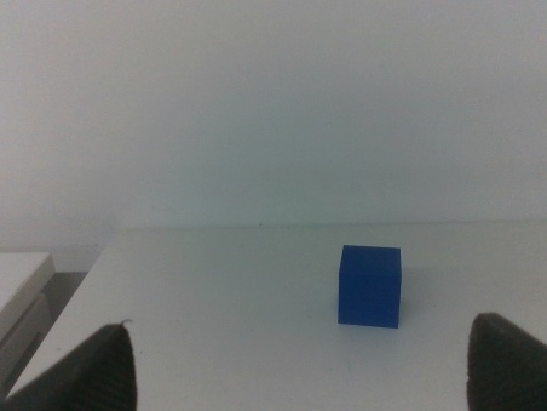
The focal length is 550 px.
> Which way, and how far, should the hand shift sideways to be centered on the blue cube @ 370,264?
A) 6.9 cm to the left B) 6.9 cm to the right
B
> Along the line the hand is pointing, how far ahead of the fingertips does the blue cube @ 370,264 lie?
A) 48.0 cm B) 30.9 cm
B
